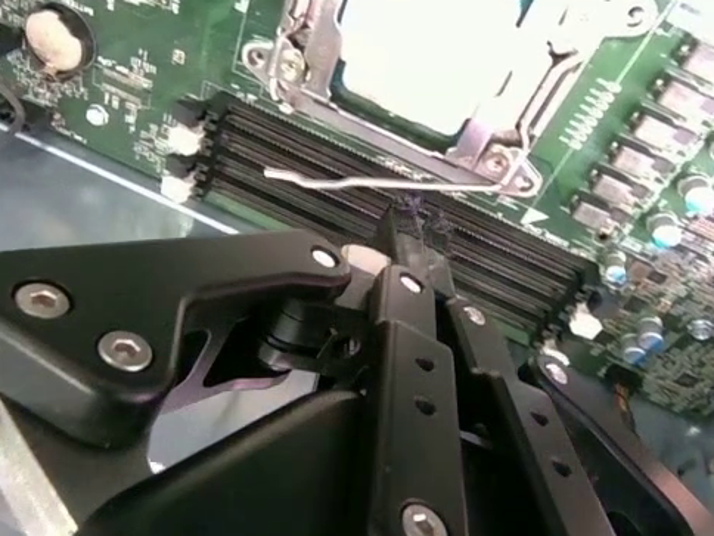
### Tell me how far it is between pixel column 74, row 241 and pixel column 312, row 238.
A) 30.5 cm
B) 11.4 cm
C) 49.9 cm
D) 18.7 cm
B

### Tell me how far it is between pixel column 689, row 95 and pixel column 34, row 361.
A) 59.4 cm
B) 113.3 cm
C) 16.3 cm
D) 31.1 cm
C

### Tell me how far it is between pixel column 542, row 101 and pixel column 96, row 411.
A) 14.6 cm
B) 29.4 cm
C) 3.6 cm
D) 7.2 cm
A

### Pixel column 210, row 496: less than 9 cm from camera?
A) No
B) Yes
B

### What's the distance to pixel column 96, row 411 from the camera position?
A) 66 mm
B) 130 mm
A

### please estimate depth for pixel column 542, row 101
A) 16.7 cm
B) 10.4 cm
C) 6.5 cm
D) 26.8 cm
A

